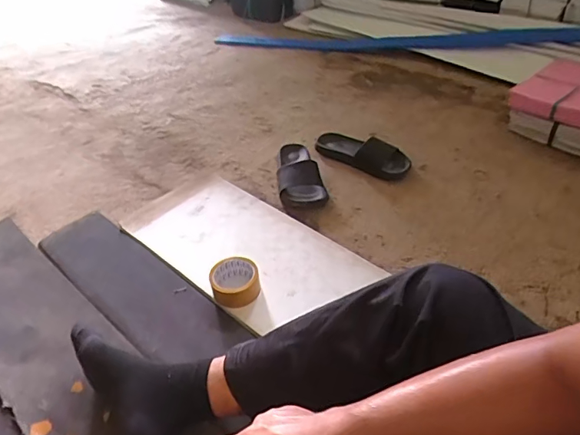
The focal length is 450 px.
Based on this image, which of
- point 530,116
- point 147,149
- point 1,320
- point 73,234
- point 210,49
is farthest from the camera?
point 210,49

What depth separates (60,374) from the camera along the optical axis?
0.75 m

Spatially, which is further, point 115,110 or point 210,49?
point 210,49

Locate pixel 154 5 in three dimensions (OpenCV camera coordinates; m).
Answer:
(-0.616, -0.959, 2.087)

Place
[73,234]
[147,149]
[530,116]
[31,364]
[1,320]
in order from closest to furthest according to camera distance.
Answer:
[31,364], [1,320], [73,234], [530,116], [147,149]

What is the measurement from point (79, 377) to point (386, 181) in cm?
76.5

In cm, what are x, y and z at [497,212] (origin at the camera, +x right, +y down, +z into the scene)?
(44.2, -1.1, 96.9)

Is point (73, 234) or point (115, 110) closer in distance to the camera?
point (73, 234)

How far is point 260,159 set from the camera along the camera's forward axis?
1219 millimetres

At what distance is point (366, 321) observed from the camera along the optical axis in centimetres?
58.7

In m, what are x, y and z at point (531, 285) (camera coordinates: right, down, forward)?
(0.452, 0.127, 0.846)

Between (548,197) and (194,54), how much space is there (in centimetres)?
135.4

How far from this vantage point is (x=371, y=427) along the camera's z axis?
0.44m

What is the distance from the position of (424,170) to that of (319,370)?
668mm

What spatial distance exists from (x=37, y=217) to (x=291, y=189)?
63.1 cm

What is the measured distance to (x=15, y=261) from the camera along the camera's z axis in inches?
38.50

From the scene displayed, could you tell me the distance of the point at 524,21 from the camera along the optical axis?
1568 mm

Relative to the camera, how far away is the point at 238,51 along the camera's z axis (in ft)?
5.54

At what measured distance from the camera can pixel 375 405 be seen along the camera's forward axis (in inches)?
18.02

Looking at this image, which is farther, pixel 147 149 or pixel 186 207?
pixel 147 149

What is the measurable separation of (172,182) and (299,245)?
0.44 m

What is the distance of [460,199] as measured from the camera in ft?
3.23

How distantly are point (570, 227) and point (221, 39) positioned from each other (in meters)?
1.42
